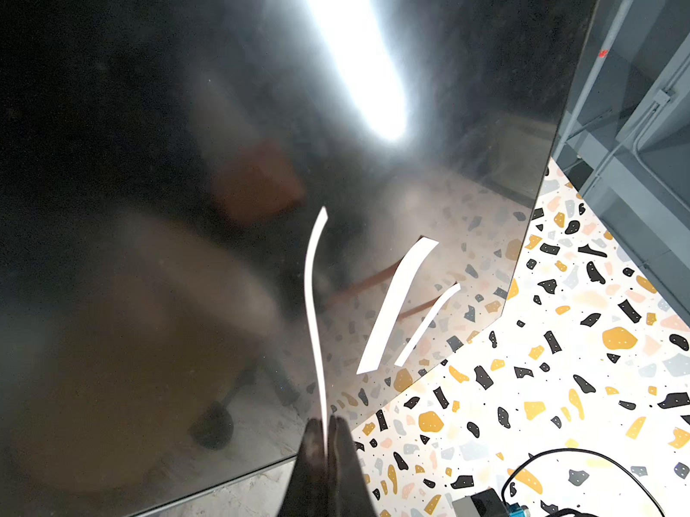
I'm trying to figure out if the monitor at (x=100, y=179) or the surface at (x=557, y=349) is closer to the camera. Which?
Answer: the monitor at (x=100, y=179)
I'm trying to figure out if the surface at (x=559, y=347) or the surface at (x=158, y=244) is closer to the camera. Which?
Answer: the surface at (x=158, y=244)
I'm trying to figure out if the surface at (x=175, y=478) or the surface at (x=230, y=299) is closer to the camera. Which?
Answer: the surface at (x=230, y=299)
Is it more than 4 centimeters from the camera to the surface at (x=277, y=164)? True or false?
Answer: true
